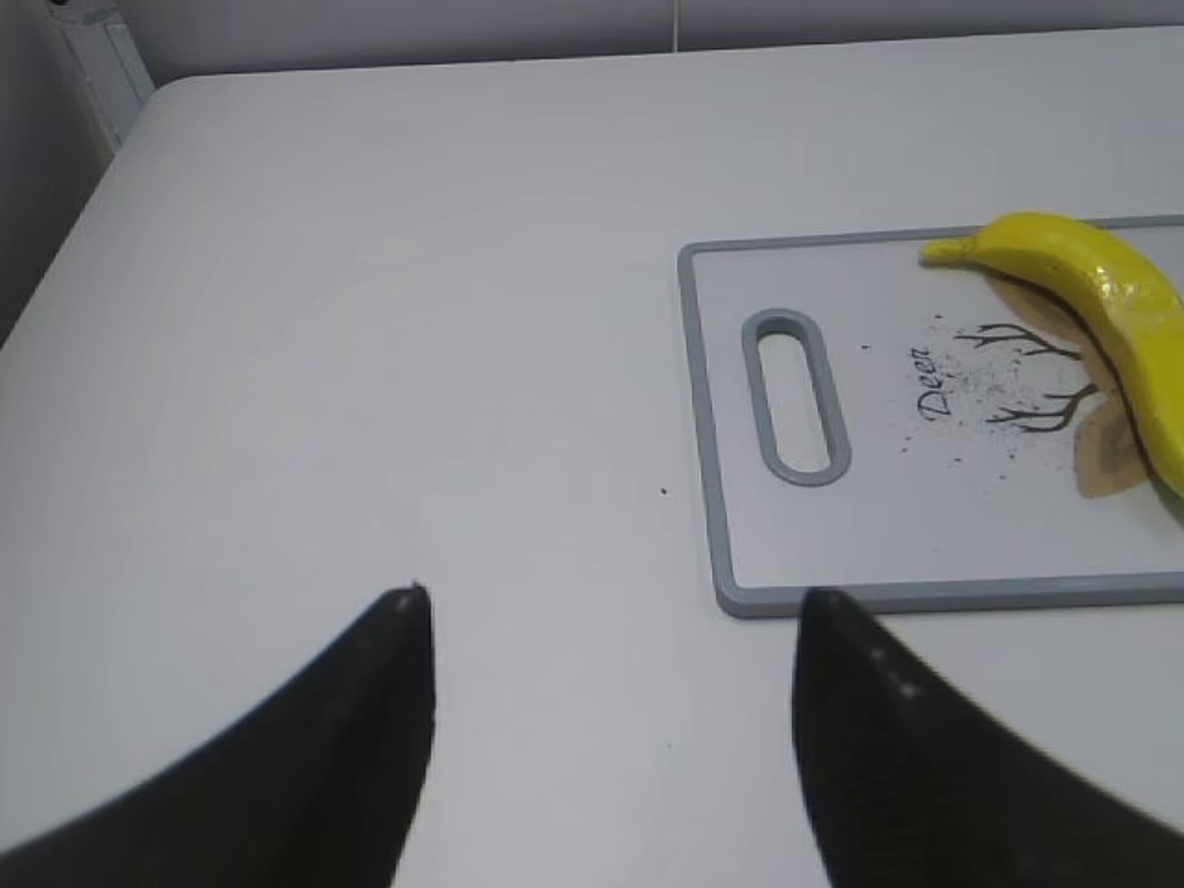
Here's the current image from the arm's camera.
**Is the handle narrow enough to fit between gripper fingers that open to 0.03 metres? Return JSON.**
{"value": false}

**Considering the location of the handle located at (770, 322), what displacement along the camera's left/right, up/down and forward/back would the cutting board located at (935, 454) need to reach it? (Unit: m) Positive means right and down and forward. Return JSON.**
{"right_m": -0.061, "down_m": -0.065, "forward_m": 0.059}

